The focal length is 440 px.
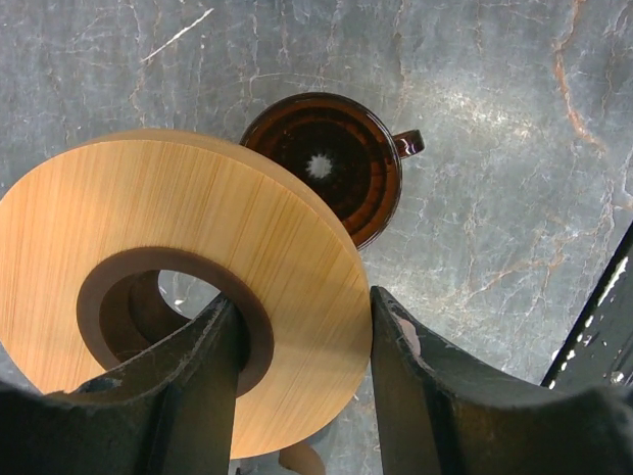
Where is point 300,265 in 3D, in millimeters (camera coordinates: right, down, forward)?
(-4, 8, 121)

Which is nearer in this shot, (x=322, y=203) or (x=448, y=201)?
(x=322, y=203)

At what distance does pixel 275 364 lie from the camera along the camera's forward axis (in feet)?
0.454

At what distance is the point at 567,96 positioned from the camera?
33.4 cm

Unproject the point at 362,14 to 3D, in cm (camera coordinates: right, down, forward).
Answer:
(3.4, -16.5, 32.6)

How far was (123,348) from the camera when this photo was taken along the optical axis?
0.470ft

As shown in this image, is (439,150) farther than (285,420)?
Yes

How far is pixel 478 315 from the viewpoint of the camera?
0.382 m

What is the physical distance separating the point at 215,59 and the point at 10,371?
35.1 centimetres

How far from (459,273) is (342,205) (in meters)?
0.124

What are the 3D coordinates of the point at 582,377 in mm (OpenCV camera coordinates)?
(236, 124, 392)

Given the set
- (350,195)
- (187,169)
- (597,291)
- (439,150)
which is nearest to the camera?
(187,169)

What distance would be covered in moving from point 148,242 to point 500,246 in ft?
1.035

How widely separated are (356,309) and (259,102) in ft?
0.844

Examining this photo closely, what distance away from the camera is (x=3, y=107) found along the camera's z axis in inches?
13.92

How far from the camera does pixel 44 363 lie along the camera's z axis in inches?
5.65

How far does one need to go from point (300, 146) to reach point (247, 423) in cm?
22.5

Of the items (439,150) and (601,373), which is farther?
(601,373)

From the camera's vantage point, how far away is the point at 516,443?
0.158ft

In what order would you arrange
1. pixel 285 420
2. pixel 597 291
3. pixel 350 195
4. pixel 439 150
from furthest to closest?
pixel 597 291 → pixel 439 150 → pixel 350 195 → pixel 285 420

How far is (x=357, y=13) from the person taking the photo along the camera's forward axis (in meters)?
0.326

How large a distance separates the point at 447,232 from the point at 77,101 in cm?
31.8

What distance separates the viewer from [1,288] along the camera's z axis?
131mm
